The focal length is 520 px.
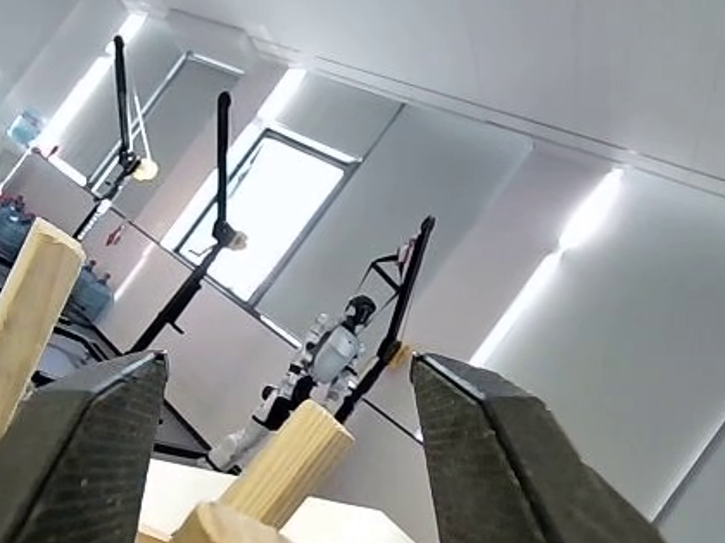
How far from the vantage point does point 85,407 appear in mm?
64

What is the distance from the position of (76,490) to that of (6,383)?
0.368 ft

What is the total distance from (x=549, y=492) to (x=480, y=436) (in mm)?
13

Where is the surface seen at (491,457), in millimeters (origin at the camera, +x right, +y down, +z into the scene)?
(17, 24, 69)

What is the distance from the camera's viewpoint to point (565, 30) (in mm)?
2377

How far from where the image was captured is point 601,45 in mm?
2341

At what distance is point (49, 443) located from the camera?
5.7 cm

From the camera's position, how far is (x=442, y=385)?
0.291 ft

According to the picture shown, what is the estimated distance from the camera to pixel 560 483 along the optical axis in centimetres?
6.1

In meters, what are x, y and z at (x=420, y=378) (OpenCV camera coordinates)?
(0.011, 0.021, 0.100)

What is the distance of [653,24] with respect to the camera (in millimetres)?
2132

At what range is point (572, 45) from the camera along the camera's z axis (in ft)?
7.949

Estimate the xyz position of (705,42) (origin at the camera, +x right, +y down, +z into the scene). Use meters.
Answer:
(1.181, -0.789, 2.070)

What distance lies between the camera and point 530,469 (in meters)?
0.063
